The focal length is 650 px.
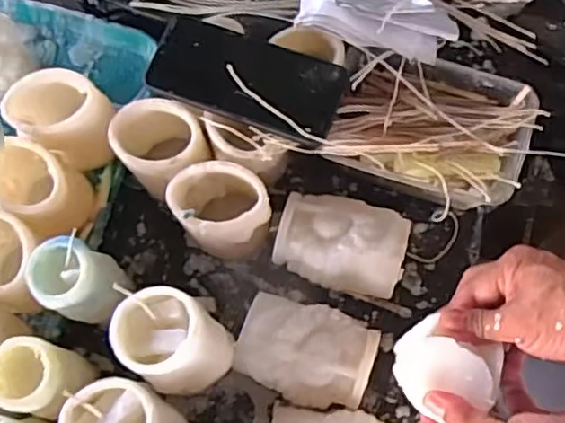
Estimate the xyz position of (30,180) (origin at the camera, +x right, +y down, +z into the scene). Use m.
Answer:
(-0.221, -0.028, 0.574)

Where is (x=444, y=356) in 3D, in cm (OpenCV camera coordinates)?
(11.1, 10.0, 43.9)

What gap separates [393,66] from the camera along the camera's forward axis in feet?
1.807

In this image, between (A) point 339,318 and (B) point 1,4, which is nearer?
(A) point 339,318

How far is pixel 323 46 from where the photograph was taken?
557 mm

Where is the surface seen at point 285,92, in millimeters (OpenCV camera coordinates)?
(2, -96, 519)

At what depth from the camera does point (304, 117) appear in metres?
0.509

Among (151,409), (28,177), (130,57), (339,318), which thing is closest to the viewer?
(151,409)

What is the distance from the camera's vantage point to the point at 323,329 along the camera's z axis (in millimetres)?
496

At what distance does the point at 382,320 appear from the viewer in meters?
0.546

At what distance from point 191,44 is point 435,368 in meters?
0.320

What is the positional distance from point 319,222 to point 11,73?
1.037 ft

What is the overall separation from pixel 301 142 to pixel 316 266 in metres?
0.100

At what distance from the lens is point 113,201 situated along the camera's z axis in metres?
0.589

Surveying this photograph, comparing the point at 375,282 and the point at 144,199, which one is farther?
the point at 144,199

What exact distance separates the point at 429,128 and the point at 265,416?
0.272 m

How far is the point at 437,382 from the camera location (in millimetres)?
437

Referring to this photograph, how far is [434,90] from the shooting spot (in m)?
0.554

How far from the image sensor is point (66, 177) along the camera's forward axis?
1.739ft

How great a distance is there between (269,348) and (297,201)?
122mm

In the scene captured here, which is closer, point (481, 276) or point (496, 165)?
point (481, 276)

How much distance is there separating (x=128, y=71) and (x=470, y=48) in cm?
32.2

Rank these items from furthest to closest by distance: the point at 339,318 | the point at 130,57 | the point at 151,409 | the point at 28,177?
the point at 130,57 > the point at 28,177 > the point at 339,318 > the point at 151,409
